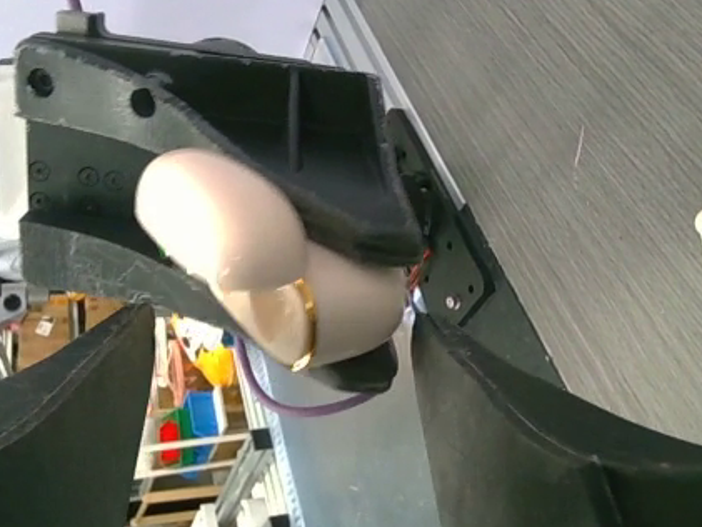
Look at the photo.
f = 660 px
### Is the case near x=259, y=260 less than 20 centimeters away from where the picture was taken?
yes

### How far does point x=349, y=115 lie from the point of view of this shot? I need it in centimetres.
Somewhere near 17.7 centimeters.

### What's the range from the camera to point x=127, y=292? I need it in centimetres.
18.4 centimeters, roughly.

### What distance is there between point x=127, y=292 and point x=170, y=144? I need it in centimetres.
The distance is about 5.0 centimeters.

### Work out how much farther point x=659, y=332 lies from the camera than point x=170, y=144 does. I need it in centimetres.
About 18.9 centimeters.

